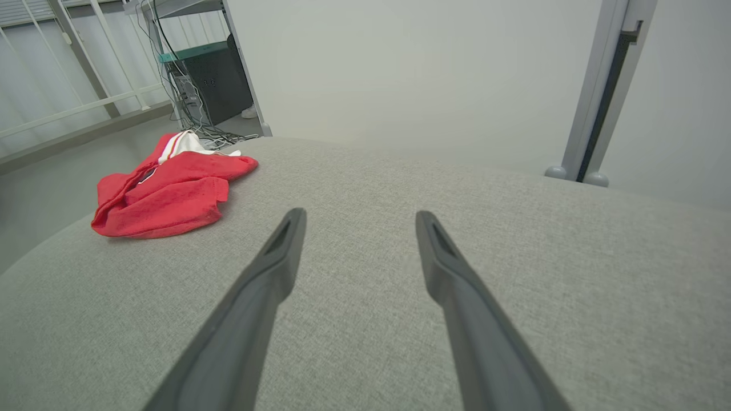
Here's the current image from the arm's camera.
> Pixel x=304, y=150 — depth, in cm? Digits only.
48.3
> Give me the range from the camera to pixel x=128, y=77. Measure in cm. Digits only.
234.7
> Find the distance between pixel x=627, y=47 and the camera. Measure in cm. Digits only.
40.7
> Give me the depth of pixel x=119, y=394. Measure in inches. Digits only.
6.8
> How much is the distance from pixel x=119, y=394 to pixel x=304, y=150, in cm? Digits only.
38.2
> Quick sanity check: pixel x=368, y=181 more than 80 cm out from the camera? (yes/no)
No.
